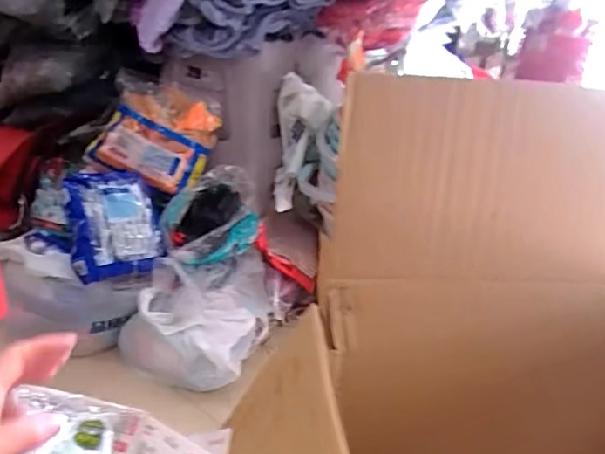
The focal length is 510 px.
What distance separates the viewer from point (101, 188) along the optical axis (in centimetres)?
105.0

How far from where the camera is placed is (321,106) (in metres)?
1.221

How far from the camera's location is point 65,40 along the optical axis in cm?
133.0

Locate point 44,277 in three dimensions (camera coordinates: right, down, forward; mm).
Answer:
(-514, 100, 1019)

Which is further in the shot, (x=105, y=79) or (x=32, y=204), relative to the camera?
(x=105, y=79)

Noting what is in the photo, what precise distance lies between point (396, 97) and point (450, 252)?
0.187 m

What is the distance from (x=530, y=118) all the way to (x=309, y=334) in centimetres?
31.1

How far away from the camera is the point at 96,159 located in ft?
3.759

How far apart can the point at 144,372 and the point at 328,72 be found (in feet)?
2.874

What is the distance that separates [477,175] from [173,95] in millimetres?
796

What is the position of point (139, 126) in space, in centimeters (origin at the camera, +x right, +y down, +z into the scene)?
(-35.6, -22.1, 111.9)

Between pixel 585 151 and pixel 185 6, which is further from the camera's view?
pixel 185 6

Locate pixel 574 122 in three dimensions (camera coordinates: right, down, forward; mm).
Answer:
(278, -107, 523)

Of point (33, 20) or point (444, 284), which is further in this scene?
point (33, 20)

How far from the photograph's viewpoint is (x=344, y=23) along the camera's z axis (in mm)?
1292

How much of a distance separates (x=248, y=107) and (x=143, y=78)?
0.289 meters

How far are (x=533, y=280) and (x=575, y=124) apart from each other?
0.577 ft

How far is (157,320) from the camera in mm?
1037

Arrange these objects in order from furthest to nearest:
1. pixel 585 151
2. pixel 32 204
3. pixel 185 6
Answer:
pixel 32 204 > pixel 185 6 > pixel 585 151

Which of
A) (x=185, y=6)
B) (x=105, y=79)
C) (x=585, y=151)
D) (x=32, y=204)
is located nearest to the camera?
(x=585, y=151)

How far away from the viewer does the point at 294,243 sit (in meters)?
1.295

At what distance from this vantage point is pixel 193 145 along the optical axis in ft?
3.784

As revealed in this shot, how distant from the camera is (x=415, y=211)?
551 mm
